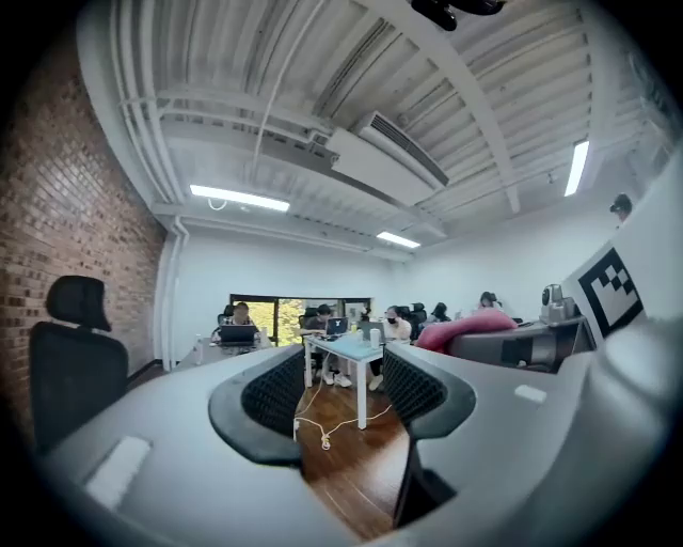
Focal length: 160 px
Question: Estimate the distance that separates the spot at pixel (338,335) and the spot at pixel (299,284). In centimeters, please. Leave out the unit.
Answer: 165.2

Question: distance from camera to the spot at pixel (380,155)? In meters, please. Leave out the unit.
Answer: 1.382

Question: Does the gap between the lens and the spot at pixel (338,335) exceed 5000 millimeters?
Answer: nope

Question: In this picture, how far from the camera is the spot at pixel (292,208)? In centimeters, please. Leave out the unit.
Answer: 280.3

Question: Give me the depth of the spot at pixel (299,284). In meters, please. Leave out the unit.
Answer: 3.330

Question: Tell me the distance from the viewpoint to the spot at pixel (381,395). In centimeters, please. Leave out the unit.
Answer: 166.7

